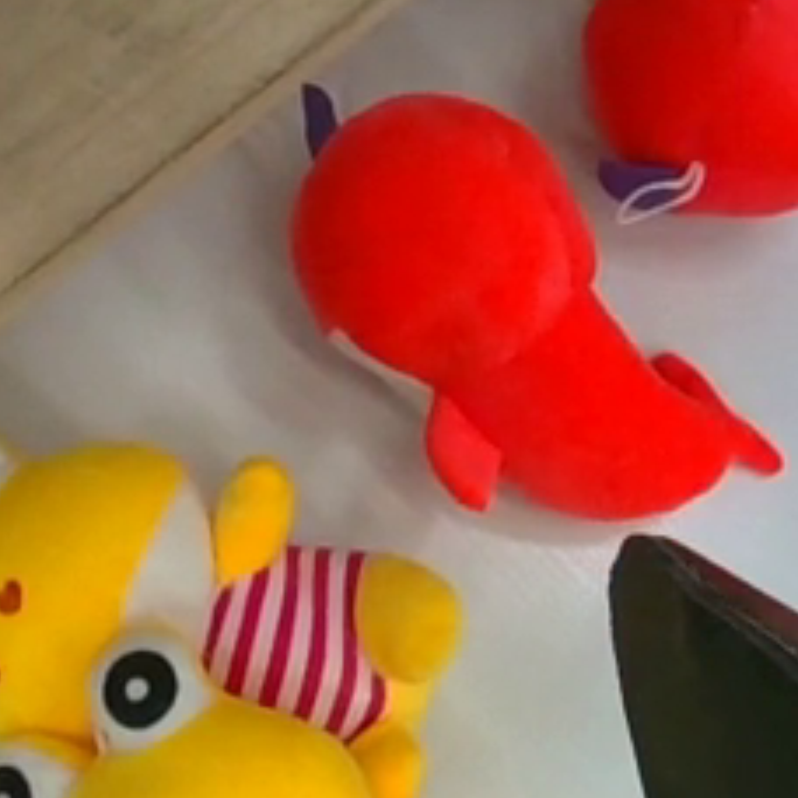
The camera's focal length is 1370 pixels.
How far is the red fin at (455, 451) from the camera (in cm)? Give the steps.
True size ≈ 3.2 cm
Endpoints: (428, 424), (492, 488)
Apparent size = √((492 − 428)² + (488 − 424)²) = 91 px
Depth = focal length × true size ÷ apparent size = 1370 × 3.2 ÷ 91 = 48.2 cm
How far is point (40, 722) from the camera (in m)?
0.451
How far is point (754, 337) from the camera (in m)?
0.572
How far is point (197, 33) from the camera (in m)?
0.364
